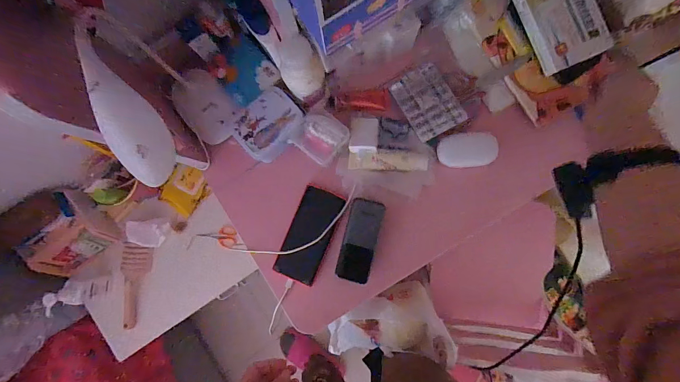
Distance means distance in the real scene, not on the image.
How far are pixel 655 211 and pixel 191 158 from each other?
607mm

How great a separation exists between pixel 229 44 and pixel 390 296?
2.021 ft

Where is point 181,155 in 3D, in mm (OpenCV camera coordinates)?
(-264, -60, 547)

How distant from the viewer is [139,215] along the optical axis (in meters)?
0.814

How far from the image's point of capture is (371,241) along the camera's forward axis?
51.9cm

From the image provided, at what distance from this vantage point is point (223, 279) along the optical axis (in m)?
0.873

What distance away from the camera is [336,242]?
21.68 inches

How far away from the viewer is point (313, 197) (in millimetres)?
562

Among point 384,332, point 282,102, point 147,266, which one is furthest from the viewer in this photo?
point 147,266

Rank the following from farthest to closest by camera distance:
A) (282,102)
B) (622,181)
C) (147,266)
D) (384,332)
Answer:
(147,266), (384,332), (282,102), (622,181)

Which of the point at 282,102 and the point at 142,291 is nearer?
the point at 282,102

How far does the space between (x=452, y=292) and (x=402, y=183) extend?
427 mm

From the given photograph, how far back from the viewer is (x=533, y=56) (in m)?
0.532

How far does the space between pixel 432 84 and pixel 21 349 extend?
3.495 feet

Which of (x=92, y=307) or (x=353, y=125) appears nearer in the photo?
(x=353, y=125)

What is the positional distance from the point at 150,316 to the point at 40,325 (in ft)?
0.795

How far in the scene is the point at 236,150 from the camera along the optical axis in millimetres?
571

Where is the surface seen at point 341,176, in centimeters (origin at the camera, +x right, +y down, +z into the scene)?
(0.3, -2.5, 55.7)

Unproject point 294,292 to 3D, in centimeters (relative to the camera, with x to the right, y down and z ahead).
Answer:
(-7.7, 17.2, 55.8)

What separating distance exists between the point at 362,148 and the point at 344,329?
478 millimetres

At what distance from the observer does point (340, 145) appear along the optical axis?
20.01 inches

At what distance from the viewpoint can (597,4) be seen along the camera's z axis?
19.70 inches

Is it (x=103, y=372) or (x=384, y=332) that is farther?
(x=103, y=372)
